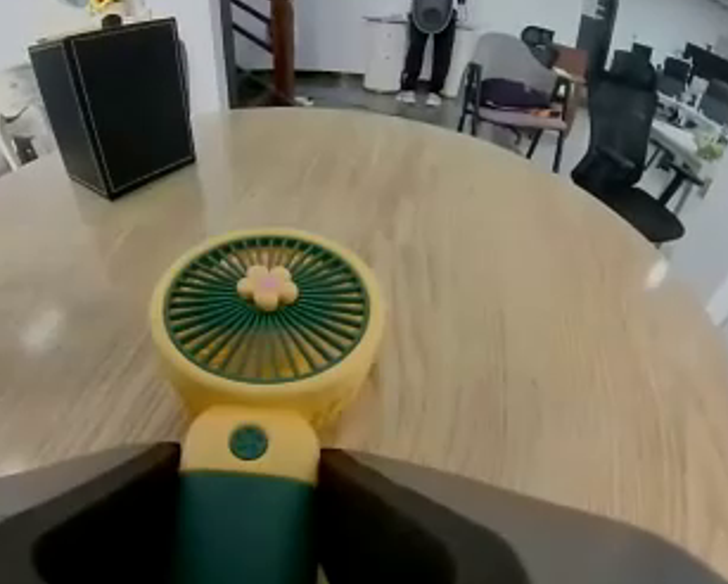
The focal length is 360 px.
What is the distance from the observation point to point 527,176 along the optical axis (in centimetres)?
30.7

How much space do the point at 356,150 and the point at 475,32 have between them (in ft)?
12.314

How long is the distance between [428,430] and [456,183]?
204 millimetres

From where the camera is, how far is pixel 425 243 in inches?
8.41

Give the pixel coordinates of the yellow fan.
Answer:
(264,309)

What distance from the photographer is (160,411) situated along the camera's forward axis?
0.369 ft

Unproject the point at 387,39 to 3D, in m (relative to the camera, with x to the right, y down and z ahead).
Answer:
(0.355, -2.406, 3.145)

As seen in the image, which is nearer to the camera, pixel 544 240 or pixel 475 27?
pixel 544 240

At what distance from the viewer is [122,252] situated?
17.4 centimetres

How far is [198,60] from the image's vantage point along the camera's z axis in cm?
143.2

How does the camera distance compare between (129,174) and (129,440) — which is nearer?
(129,440)

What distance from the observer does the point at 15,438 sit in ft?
0.287

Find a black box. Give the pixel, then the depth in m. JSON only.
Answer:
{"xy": [117, 103], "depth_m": 0.183}

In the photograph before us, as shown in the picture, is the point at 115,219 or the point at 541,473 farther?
the point at 115,219

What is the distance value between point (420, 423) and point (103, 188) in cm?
25.2

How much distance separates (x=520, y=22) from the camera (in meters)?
3.214

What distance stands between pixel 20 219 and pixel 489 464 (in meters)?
0.321

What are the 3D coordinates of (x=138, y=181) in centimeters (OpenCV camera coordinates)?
(-16.4, -8.4, 22.5)

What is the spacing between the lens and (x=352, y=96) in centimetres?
332.5
